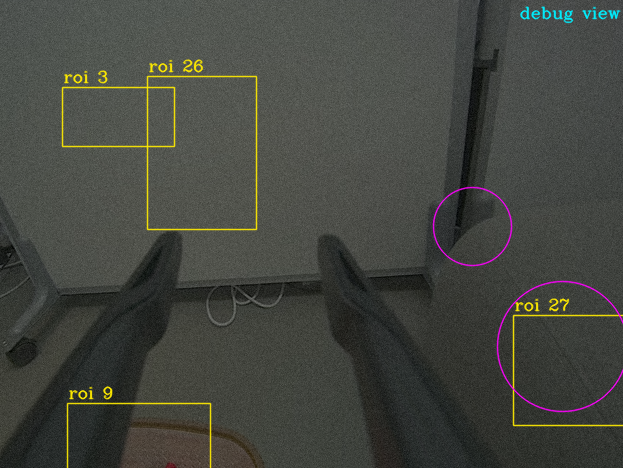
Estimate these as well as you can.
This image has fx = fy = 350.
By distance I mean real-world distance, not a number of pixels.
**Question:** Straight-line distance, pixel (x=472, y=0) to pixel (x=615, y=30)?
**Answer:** My estimate is 23.5 centimeters.

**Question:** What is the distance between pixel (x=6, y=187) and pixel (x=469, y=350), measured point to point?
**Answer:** It's about 92.5 centimeters.

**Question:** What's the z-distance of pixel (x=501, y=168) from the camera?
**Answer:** About 70.6 centimeters from the camera.

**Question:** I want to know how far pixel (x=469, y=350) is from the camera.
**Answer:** It's roughly 38.7 centimeters from the lens.

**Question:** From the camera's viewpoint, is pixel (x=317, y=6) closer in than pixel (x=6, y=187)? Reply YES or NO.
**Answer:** YES

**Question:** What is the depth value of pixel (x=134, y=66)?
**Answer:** Roughly 57.1 centimeters from the viewpoint.

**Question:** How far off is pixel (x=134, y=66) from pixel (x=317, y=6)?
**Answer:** About 33.4 centimeters, straight-line.

